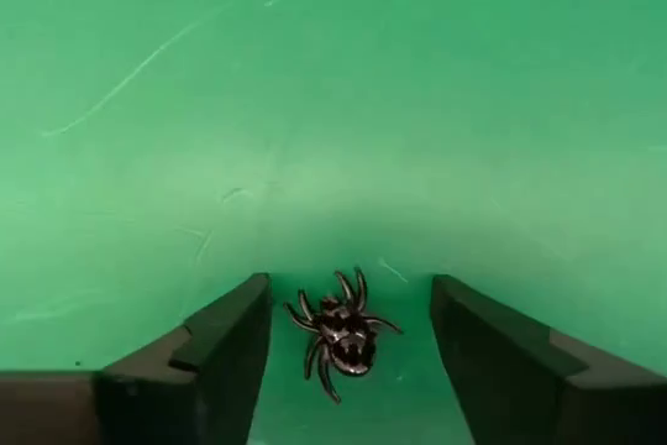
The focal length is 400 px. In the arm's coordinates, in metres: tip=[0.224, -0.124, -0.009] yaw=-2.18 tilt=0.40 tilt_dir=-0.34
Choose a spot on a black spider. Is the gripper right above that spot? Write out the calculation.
Black spider: at (340, 336)
Going straight down, the gripper lands at: (356, 291)
Offset right in the picture ≈ -0.004 m
Offset up in the picture ≈ -0.011 m
Picture right, in the arm's axes = (cos(yaw), sin(yaw)) = (cos(-2.18), sin(-2.18)) = (-0.572, -0.820)
Picture up, in the arm's axes = (-sin(yaw), cos(yaw)) = (0.820, -0.572)
Move = offset right · picture right + offset up · picture up = -0.004 · (-0.572, -0.820) + (-0.011) · (0.820, -0.572) = (-0.007, 0.010) m
Goal = tip + move = (0.224, -0.124) + (-0.007, 0.010) = (0.217, -0.114) m
Length of the move = √((-0.007)² + 0.010²) = 0.012 m
Lined up (within 0.02 m)? 0.012 < 0.02, so yes
